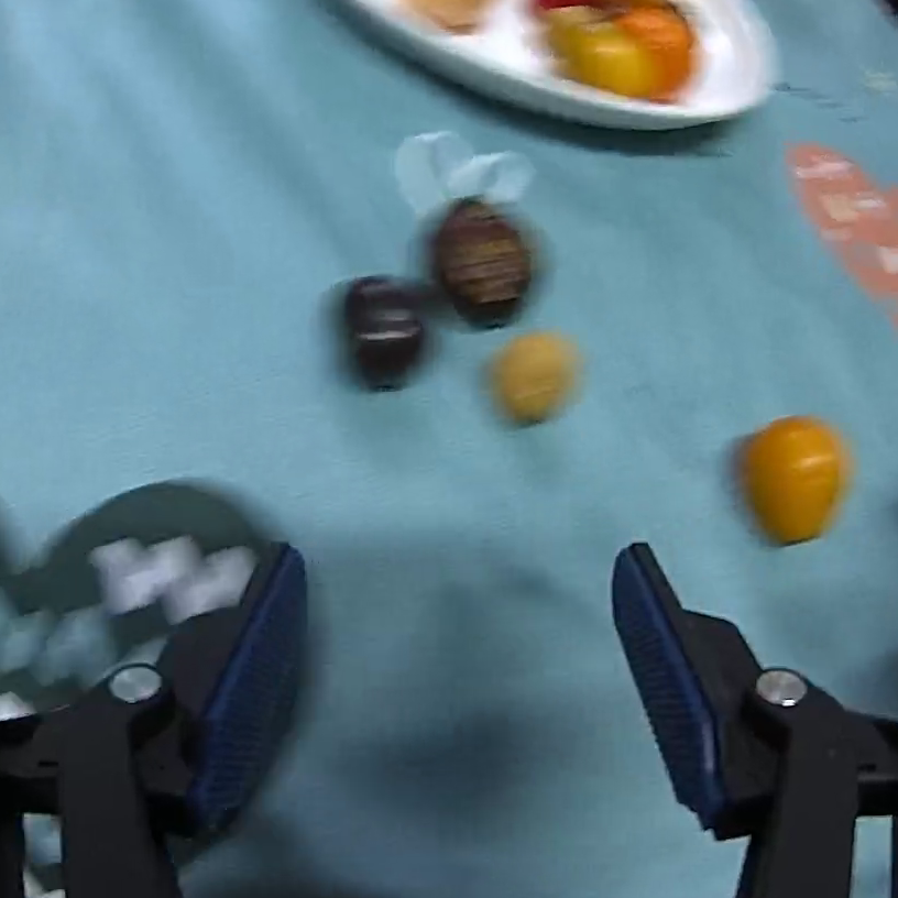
Q: Along the viewing direction, how far away is the plum? Give it in millimeters. No need to be exact. Digits only.
A: 187
Q: The plum, length end to end? Give it in millimeters. No need to be exact. Digits only.
A: 32
Q: gripper aperture needed for the yellow fruit located at [536, 375]? Give it in millimeters. No need to be exact. Digits only.
A: 25
Q: Compute the depth of the yellow fruit located at [536, 375] in camera coordinates. Give it in millimeters. No need to be exact. Digits only.
A: 194
Q: Tell me the width of the plum in the real world. Give it in millimeters. No need to be exact. Digits only.
A: 22
Q: How far is the orange fruit located at [795, 477] located from the yellow fruit located at [536, 375]? Give it in millimeters. No need to be exact. Digits only.
A: 93
